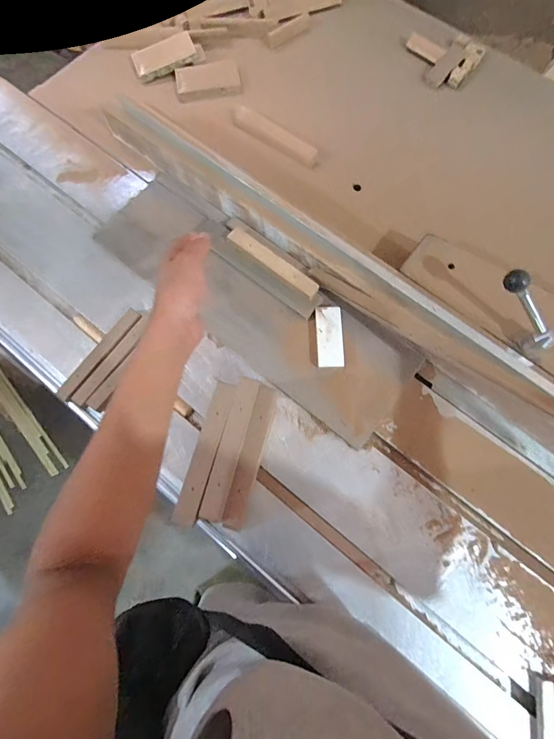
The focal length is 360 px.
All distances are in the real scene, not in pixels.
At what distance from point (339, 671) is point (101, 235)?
67.9 centimetres

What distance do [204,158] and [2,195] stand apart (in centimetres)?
39.0

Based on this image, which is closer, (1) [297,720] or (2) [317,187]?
(1) [297,720]

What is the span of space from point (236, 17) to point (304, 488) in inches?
38.40

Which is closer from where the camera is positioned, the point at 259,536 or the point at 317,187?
the point at 259,536

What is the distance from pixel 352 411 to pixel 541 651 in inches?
15.67

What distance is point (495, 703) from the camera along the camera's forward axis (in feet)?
1.524

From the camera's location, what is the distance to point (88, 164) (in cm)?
68.3

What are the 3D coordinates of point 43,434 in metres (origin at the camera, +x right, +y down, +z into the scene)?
(-0.881, 0.247, 1.353)

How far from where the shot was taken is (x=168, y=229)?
2.035 feet

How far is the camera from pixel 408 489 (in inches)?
20.87

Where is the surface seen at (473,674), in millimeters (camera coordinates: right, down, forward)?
(259, 402, 473)

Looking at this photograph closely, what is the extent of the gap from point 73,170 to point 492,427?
2.832 ft

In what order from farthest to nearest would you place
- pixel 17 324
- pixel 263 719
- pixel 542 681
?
1. pixel 17 324
2. pixel 542 681
3. pixel 263 719

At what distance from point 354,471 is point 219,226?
1.535 feet

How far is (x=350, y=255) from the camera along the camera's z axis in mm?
542

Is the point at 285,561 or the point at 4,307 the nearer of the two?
the point at 285,561

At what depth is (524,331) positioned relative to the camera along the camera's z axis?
0.539 meters

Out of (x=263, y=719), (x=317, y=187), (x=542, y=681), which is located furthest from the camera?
(x=317, y=187)

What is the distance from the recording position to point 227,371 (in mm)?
581

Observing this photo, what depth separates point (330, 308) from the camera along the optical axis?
0.586m

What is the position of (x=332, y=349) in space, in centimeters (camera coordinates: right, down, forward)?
(8.6, -3.1, 56.3)

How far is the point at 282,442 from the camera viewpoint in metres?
0.548
